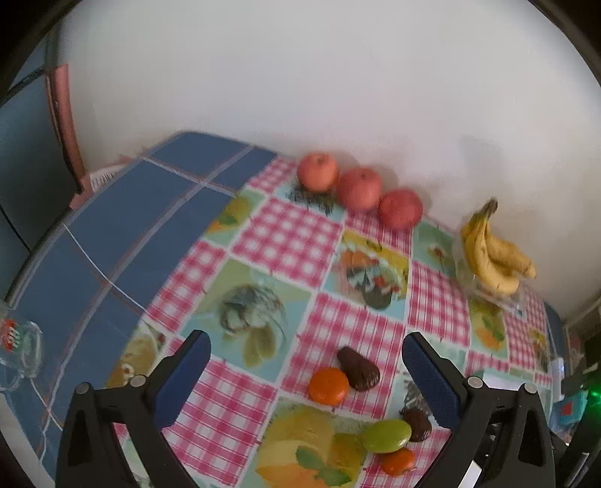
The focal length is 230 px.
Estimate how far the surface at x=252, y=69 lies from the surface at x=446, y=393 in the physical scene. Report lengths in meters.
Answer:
0.521 meters
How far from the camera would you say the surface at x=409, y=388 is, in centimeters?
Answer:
22.7 centimeters
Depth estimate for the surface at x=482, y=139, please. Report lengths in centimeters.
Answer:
26.7 centimeters
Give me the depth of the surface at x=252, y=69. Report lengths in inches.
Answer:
12.7 inches
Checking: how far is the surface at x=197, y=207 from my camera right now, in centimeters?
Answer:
31.6 centimeters
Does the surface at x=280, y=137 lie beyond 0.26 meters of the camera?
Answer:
yep
